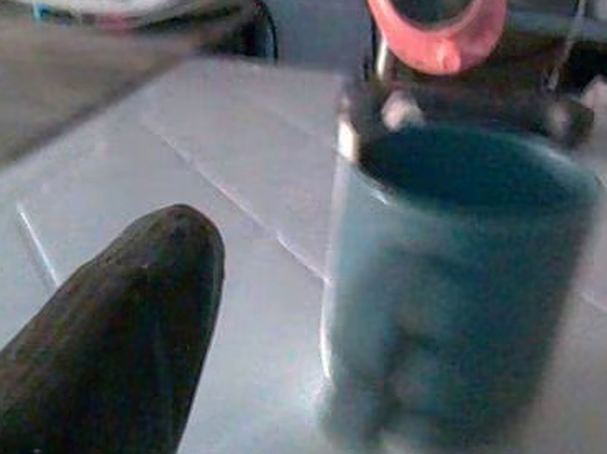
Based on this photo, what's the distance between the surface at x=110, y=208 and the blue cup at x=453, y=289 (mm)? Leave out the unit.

224

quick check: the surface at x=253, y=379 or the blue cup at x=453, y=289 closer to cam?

blue cup at x=453, y=289

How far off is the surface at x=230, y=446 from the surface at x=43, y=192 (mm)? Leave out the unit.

206

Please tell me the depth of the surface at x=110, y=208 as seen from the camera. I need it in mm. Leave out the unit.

336

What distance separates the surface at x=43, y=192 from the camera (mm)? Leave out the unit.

351

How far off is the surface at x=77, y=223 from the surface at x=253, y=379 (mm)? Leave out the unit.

142

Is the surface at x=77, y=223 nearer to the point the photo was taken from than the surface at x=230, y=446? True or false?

False

